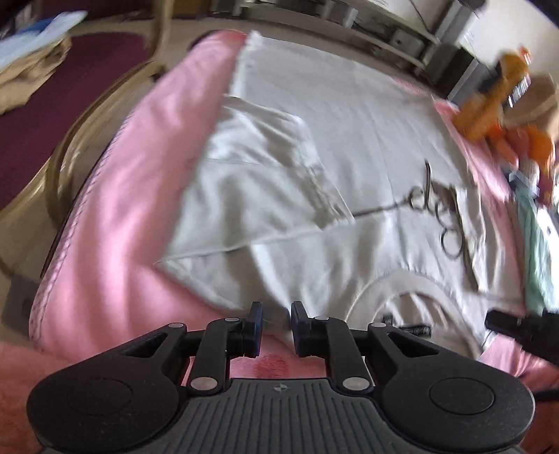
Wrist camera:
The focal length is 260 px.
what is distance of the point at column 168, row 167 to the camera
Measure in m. Approximately 0.192 metres.
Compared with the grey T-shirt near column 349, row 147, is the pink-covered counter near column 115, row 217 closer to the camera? Yes
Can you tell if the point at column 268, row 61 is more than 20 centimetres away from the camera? Yes
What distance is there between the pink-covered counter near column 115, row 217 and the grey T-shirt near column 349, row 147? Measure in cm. That's roughly 22.5 centimetres.
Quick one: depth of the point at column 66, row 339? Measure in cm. It's roughly 11.5 centimetres from the lens.
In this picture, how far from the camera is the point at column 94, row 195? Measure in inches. The point at column 94, row 195 sits about 6.5 inches away.
